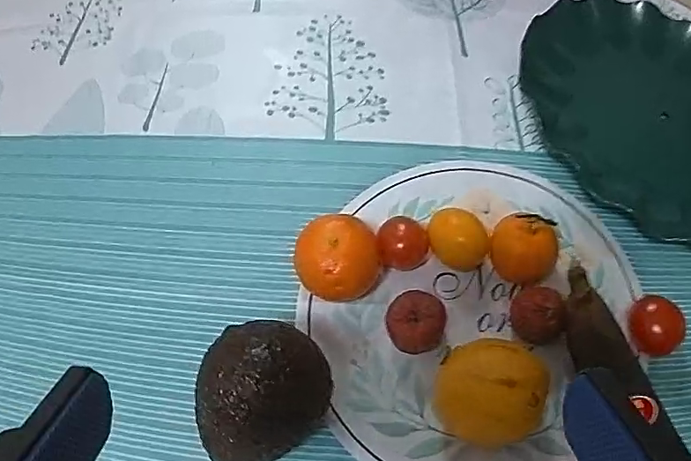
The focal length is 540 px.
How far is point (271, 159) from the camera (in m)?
0.339
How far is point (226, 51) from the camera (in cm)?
39.0
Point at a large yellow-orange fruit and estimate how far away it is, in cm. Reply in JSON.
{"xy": [493, 387], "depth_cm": 21.5}
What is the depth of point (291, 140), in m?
0.346
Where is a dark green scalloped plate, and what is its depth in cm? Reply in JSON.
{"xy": [659, 121], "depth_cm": 34.5}
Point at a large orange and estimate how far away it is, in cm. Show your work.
Location: (336, 248)
Edges: (337, 214), (337, 301)
Apparent size = 301 - 214 = 87 px
Real size ≈ 4.4 cm
Depth = focal length * real size / apparent size = 540 * 4.4 / 87 = 27.3 cm
